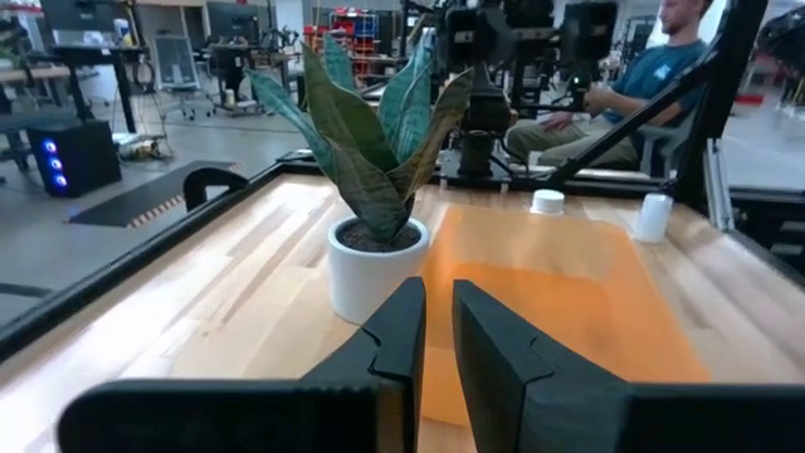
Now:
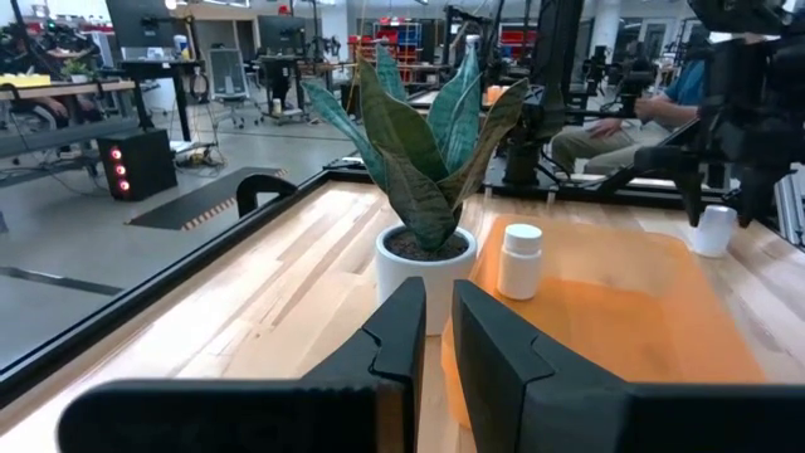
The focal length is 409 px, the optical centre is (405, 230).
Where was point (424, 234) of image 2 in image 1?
[377, 225]
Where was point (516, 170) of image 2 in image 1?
[470, 162]
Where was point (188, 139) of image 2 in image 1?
[132, 130]
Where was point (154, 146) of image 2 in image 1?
[94, 138]
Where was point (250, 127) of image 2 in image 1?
[202, 119]
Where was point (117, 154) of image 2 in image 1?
[51, 146]
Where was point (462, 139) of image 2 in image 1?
[413, 129]
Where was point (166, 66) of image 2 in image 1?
[106, 52]
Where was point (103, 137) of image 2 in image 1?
[35, 128]
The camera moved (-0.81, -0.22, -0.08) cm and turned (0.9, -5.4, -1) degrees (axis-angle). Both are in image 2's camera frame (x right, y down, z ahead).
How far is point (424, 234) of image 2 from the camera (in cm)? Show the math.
Match in image 1: (377, 225)
Lens distortion: small
Corrected for the turn = (377, 225) rotated by (-0.9, 5.4, 1) degrees = (416, 231)
Parallax in x = 416 - 424 = -8 px, too small to triangulate
Estimated depth ≈ 35.7 cm
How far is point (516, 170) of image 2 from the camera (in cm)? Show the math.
Match in image 1: (470, 162)
Lens distortion: small
Corrected for the turn = (470, 162) rotated by (-0.9, 5.4, 1) degrees = (511, 169)
Parallax in x = 511 - 516 = -5 px, too small to triangulate
Estimated depth ≈ 70.7 cm
